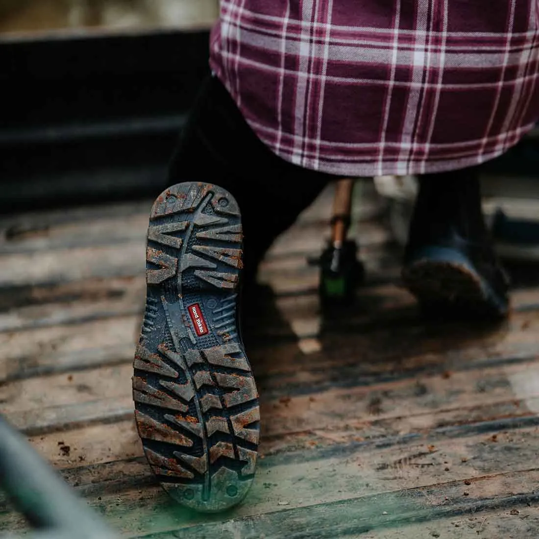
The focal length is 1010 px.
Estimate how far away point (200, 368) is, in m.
0.961
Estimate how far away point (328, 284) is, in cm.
124.2
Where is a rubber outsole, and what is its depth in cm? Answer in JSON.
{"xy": [194, 352], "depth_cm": 96.3}
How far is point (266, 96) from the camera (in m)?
0.982
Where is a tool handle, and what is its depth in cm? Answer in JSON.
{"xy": [341, 210], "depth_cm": 124.9}
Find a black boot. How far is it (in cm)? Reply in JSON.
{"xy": [453, 251], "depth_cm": 110.7}
